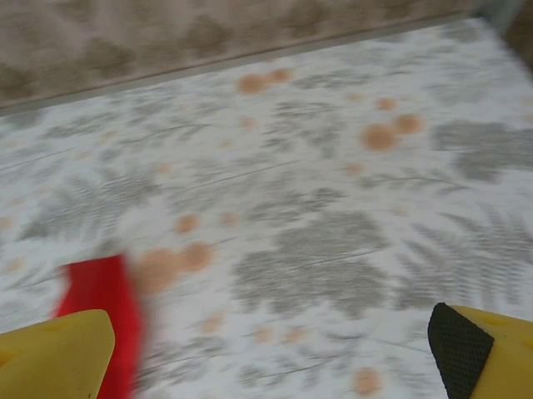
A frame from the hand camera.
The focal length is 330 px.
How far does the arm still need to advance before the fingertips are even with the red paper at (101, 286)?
17 centimetres
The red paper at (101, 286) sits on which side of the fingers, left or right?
Left
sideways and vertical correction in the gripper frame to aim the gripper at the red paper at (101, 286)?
Left 16 centimetres; down 13 centimetres
